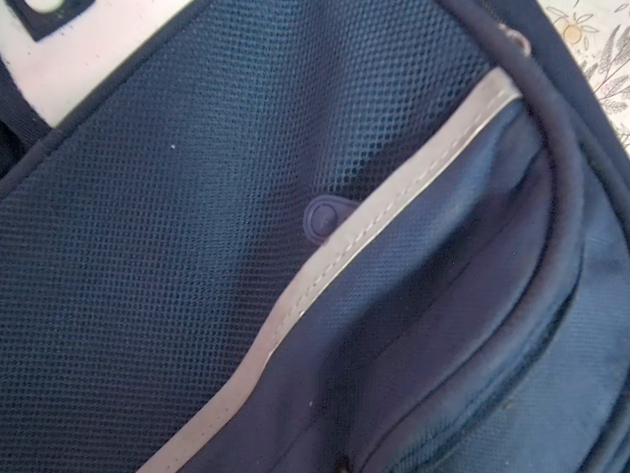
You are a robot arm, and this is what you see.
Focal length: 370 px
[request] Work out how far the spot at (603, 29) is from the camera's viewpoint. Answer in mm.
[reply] Approximately 201 millimeters
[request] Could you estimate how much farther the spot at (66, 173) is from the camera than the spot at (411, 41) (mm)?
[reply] Approximately 37 millimeters
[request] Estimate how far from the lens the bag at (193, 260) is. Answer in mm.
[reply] Approximately 127 millimeters
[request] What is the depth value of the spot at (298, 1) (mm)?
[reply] Approximately 128 millimeters
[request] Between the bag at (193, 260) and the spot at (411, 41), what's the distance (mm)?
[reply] Approximately 91 millimeters
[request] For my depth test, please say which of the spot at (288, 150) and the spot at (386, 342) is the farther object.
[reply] The spot at (288, 150)
